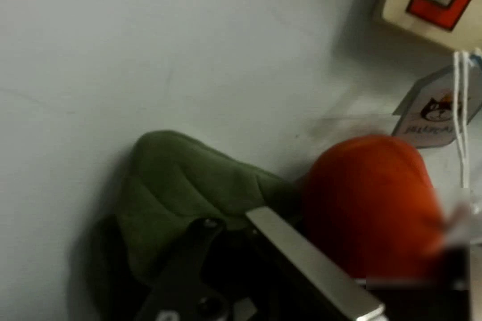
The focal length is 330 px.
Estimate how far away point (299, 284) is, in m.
0.091
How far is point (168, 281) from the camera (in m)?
0.088
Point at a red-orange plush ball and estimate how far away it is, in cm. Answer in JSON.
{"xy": [387, 232], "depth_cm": 10.9}
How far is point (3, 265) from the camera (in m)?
0.160
